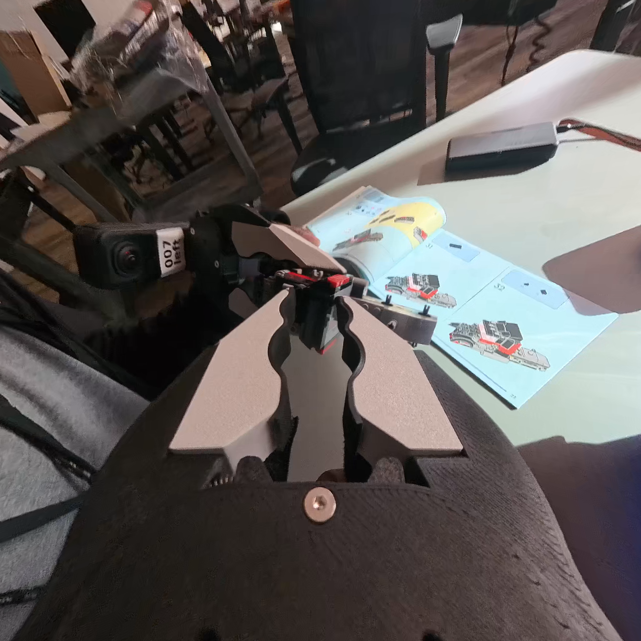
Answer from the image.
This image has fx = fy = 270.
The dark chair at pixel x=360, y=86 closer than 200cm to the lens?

yep

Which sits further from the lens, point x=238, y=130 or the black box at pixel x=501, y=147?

point x=238, y=130

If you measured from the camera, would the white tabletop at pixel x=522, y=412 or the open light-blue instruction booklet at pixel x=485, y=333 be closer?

the white tabletop

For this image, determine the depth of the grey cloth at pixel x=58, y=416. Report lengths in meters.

roughly 0.249m

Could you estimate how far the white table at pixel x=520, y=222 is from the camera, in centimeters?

roughly 31.7cm

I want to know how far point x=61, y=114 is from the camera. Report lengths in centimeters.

roughly 133.2cm

